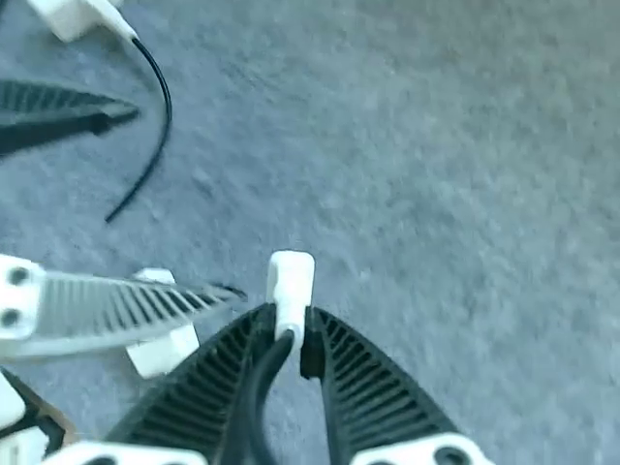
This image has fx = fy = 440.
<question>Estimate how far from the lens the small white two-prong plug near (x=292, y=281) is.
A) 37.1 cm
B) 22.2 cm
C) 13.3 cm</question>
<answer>C)</answer>
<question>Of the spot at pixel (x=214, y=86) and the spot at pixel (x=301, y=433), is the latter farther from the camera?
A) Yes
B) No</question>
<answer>B)</answer>
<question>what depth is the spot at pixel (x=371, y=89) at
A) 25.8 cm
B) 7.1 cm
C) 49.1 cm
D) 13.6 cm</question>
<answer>A)</answer>
